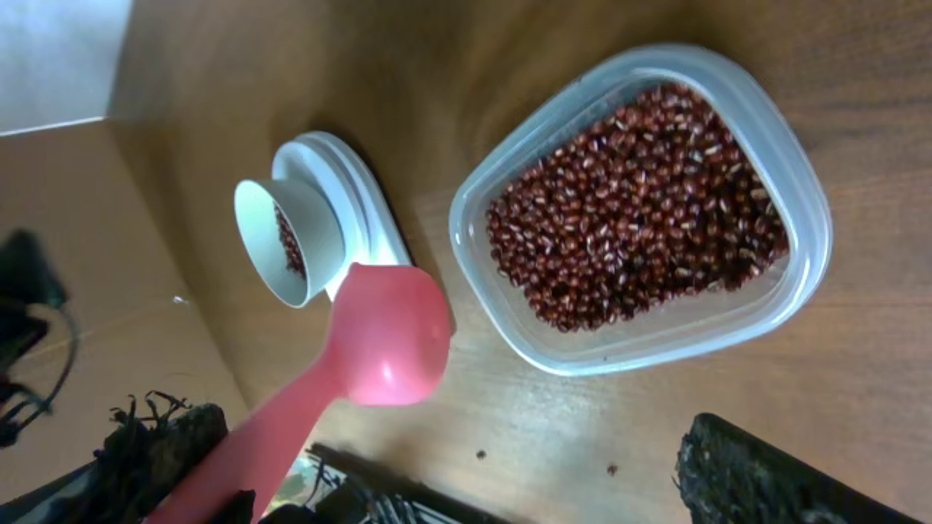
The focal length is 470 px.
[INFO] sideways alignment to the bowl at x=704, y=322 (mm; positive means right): +97
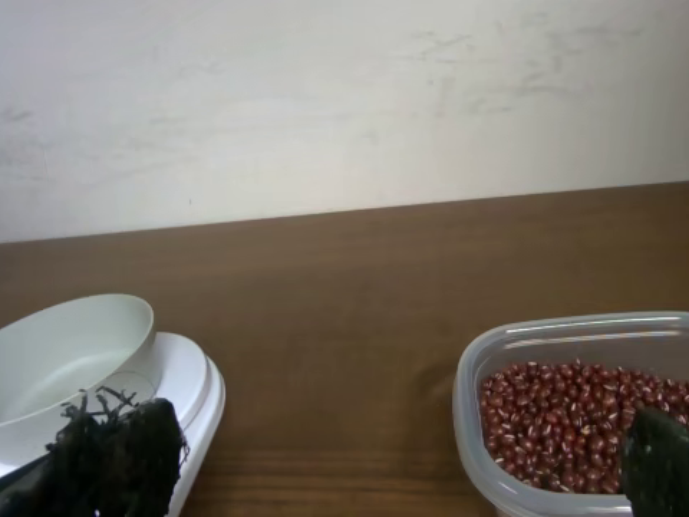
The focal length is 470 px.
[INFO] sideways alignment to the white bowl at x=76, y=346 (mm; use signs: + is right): -238
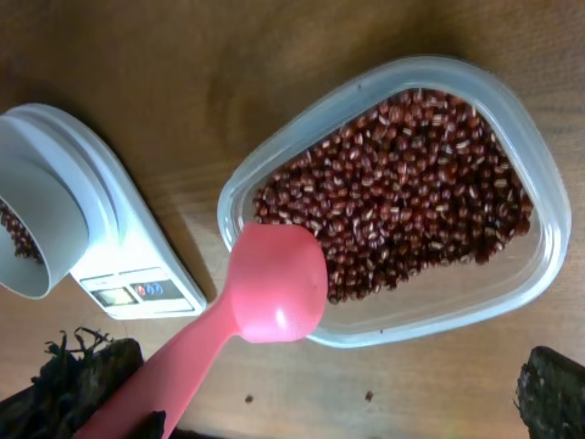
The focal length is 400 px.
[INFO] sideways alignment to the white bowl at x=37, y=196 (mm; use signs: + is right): -225
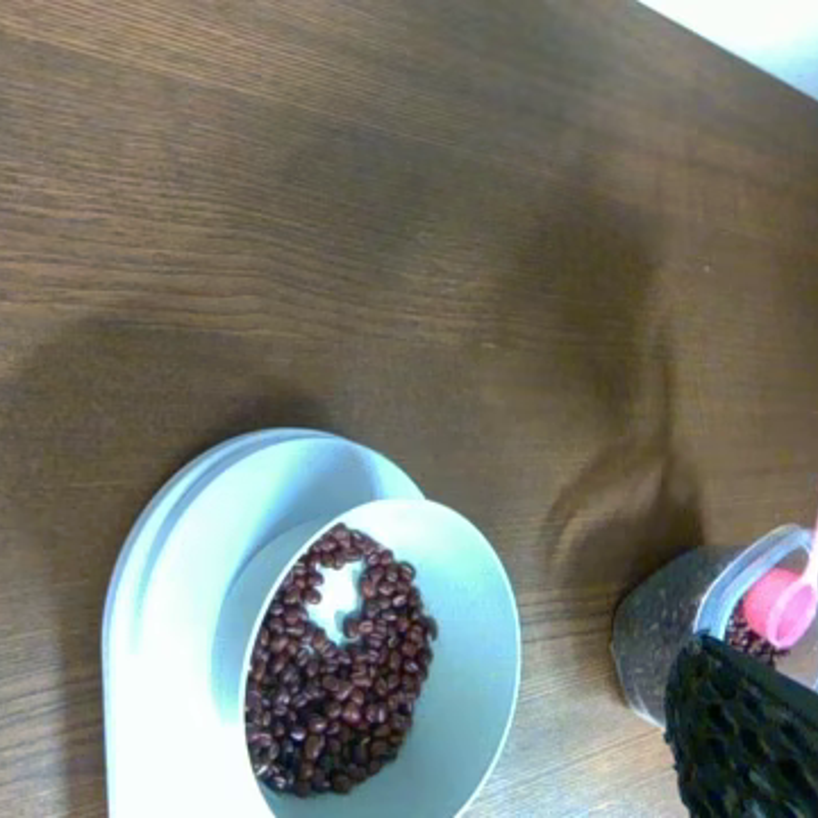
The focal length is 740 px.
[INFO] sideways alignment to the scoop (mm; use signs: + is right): +269
